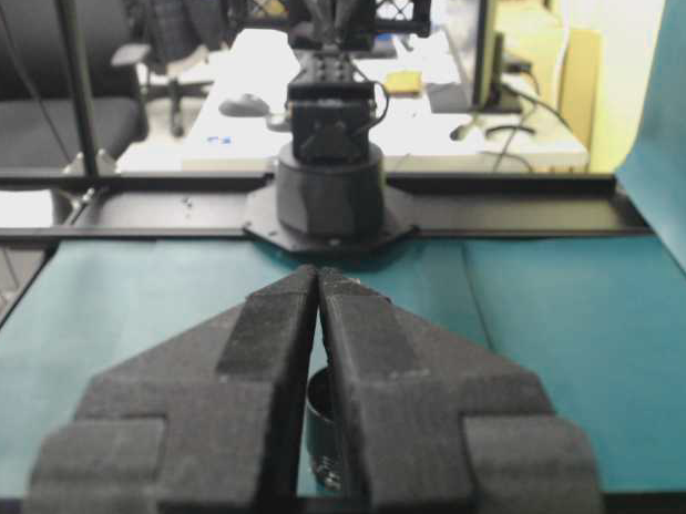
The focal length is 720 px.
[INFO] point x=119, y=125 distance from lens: 67.2 inches
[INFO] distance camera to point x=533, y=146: 40.7 inches
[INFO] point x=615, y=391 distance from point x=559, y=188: 14.1 inches
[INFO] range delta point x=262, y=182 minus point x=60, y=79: -37.6 inches
